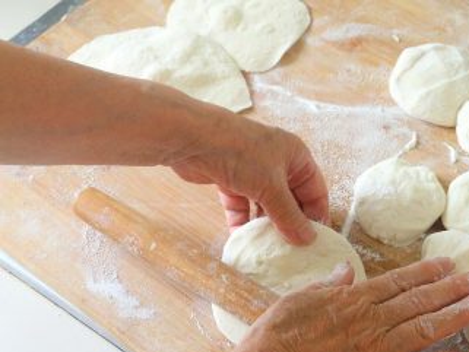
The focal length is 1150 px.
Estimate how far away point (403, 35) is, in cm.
90.2
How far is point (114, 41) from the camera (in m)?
0.92
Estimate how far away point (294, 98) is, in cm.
88.0
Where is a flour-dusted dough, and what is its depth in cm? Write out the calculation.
Pixel: (171, 63)
Edges: (88, 43), (244, 82)
Size in pixels = √((244 − 88)² + (82 − 43)²) = 161 px
Real size ≈ 12.5 cm
Depth = focal length × real size / size in pixels = 1150 × 12.5 / 161 = 89.3 cm
